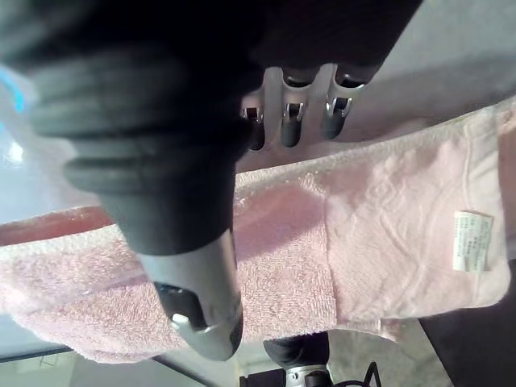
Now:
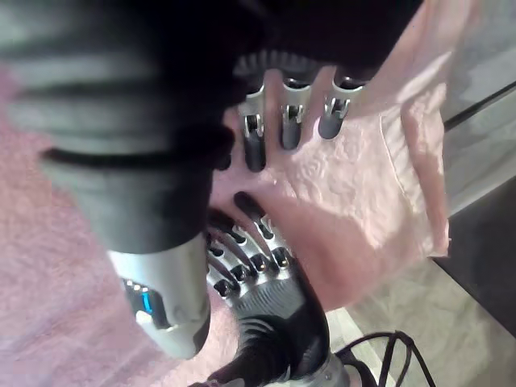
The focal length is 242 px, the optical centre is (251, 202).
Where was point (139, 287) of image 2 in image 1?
on the gripper
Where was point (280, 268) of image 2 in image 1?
moved
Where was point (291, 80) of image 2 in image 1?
on the gripper
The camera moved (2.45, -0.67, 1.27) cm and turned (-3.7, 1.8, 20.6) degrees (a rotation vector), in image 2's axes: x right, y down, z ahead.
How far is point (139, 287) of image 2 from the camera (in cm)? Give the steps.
Match in image 1: it moves with the camera, so can't triangulate
Estimated depth ≈ 6.8 cm
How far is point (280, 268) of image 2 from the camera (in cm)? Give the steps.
Match in image 1: it moved, so can't triangulate
Estimated depth ≈ 18.2 cm
